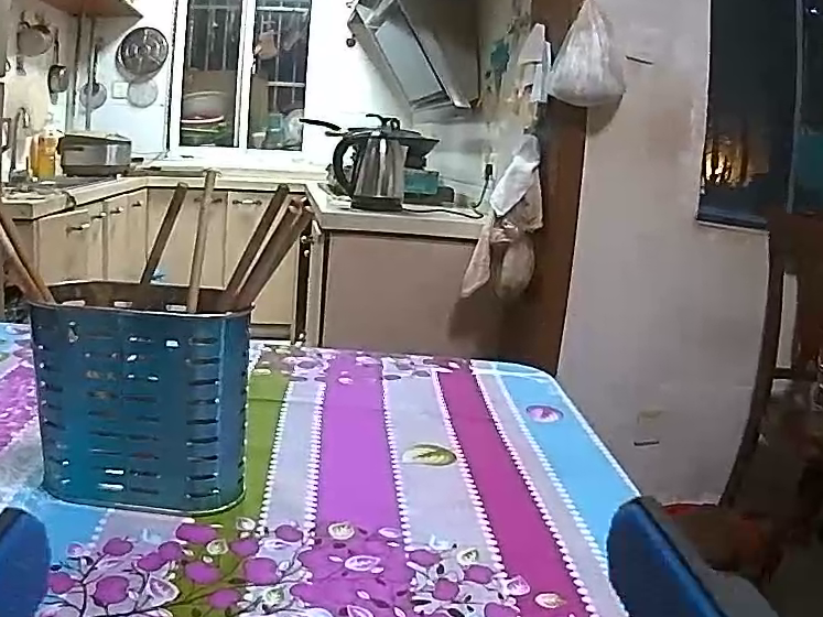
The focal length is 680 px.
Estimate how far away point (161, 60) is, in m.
3.399
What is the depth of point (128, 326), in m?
0.408
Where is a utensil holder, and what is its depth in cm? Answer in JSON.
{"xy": [139, 385], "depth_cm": 41.7}
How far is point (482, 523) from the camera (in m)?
0.456
